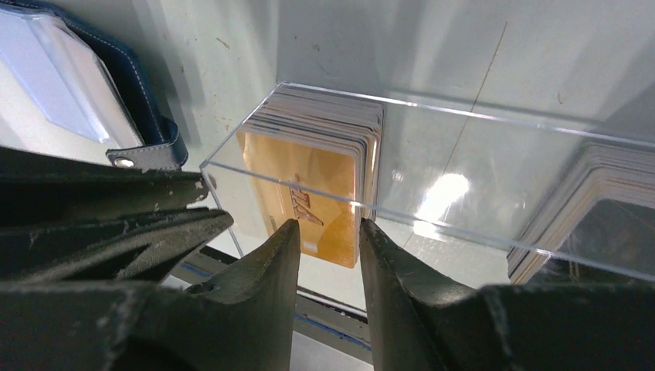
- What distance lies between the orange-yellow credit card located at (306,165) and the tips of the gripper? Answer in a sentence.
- I'd put it at 0.029 m.
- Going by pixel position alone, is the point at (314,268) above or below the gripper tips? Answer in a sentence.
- The point at (314,268) appears below the gripper tips in the camera image.
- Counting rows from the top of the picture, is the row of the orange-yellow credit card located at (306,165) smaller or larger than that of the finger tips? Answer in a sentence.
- The row number is smaller for the orange-yellow credit card located at (306,165).
